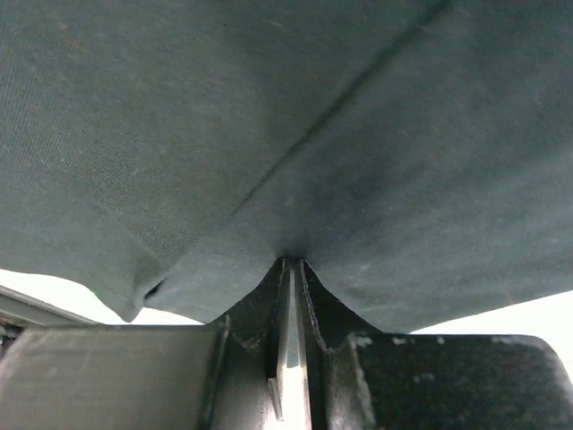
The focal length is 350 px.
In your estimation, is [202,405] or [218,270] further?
[218,270]

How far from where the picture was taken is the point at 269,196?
0.419 ft

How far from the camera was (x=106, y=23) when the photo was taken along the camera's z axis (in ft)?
0.272

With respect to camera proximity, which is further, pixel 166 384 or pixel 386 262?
pixel 386 262

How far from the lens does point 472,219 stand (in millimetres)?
124

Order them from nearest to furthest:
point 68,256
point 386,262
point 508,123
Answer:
1. point 508,123
2. point 386,262
3. point 68,256

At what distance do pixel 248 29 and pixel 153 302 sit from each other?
0.566 ft

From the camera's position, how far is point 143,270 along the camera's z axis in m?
0.178

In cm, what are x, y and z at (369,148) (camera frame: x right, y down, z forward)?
(2.3, -2.2, 10.7)

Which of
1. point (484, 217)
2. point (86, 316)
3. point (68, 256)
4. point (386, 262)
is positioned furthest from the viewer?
point (86, 316)

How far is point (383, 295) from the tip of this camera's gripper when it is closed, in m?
0.052

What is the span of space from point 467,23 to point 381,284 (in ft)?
0.369

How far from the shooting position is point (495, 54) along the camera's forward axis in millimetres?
81

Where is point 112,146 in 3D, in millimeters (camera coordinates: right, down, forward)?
(-60, -24, 115)

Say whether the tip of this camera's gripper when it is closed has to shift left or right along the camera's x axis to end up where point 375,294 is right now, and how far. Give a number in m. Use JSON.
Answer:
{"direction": "right", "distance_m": 0.041}

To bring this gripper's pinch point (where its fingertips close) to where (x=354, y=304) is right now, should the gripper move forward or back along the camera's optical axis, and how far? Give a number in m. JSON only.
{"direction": "forward", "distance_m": 0.026}

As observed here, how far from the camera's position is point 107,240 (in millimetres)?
158

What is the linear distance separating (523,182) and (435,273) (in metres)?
0.057

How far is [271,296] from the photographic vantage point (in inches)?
3.79

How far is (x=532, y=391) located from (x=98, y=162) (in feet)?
0.429

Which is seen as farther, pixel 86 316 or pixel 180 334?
pixel 86 316

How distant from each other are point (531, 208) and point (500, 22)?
0.066 metres

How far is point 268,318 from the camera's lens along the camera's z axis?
3.17 inches

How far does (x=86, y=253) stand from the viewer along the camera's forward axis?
170mm

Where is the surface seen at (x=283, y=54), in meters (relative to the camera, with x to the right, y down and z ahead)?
(-0.003, -0.041, 0.086)

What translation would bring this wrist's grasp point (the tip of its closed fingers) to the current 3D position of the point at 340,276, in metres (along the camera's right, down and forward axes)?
(0.022, 0.007, 0.009)
